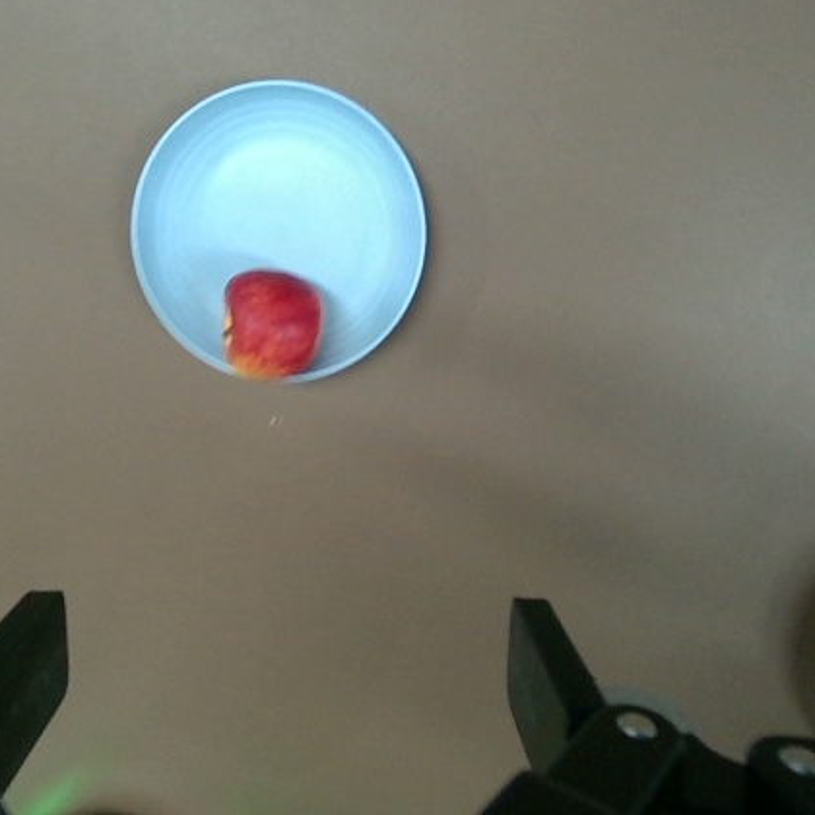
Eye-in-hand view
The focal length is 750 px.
Q: Forward gap along the gripper's pointing direction between gripper tips and the apple? Answer in centimetres. Return JSON.
A: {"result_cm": 31.1}
Q: Forward gap along the gripper's pointing direction between gripper tips and the blue plate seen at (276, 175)? Answer in centimetres. Return JSON.
A: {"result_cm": 36.7}
Q: Does the blue plate appear on the left or right relative to the tool tip? Return JSON.
A: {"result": "left"}
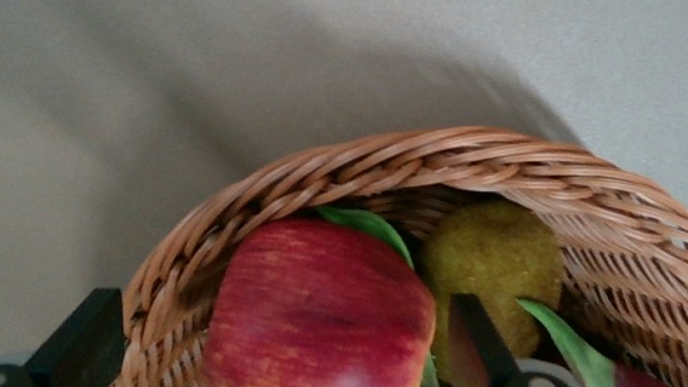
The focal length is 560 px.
Q: Does the apple seen at (321, 324) appear on the left or right relative to the tool tip? Return JSON.
A: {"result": "right"}
